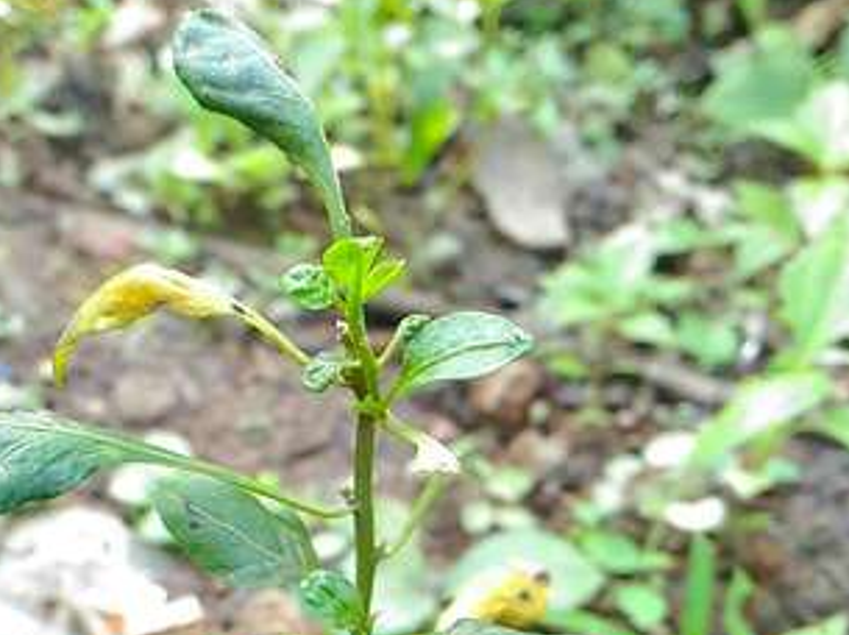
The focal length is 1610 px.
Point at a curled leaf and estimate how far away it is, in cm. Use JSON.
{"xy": [254, 96], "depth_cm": 28.6}
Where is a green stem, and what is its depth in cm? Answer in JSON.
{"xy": [360, 563], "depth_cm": 29.9}
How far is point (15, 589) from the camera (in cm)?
49.5
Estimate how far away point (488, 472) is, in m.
0.537
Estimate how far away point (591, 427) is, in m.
0.555
